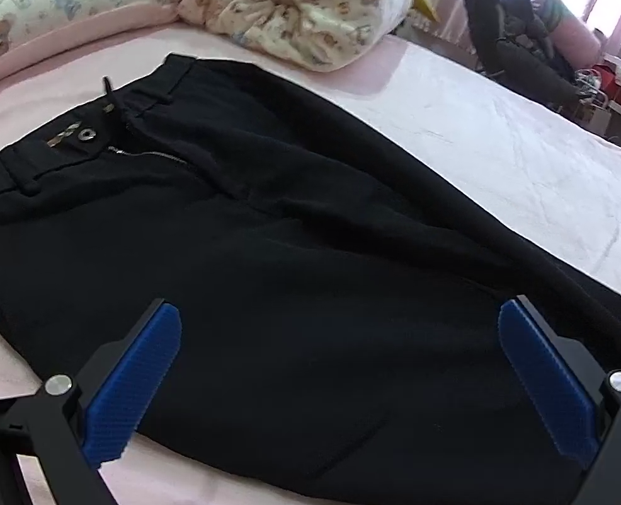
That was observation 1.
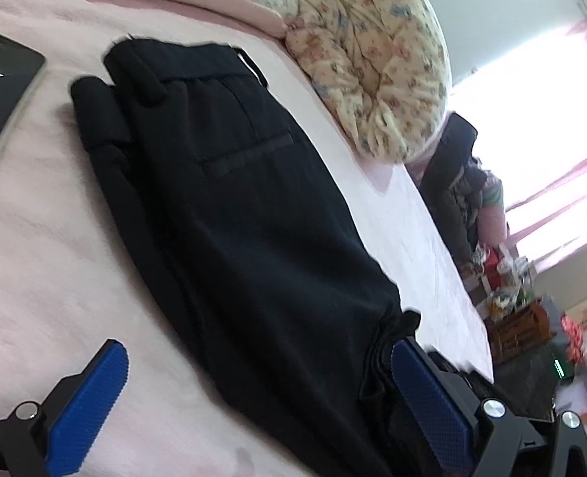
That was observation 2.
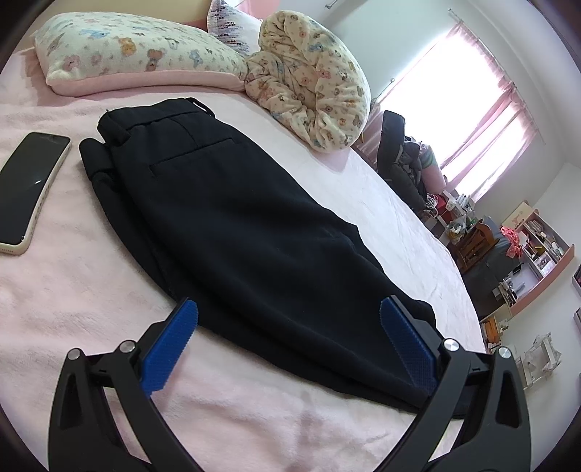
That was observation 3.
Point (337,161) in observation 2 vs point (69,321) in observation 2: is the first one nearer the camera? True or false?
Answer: False
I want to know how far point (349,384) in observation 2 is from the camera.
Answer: 0.223 m
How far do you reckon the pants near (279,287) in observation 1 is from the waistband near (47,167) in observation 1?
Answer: 0.202 m
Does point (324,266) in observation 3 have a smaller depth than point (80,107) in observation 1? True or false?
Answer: True
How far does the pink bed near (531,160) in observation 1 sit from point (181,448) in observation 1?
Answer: 0.717 m
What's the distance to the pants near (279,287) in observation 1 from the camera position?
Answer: 0.258 m
